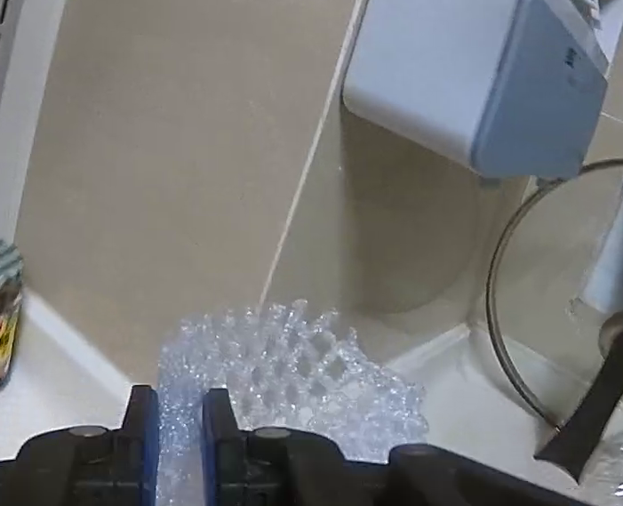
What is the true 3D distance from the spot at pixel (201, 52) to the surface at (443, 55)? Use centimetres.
14.0 cm
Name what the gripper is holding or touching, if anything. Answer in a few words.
A clear, bubbly, net-like material
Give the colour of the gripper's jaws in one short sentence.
The gripper's jaws are black with some dark blue.
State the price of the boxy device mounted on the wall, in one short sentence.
I can't tell its price from the photo.
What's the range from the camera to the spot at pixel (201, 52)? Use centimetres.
34.8 cm
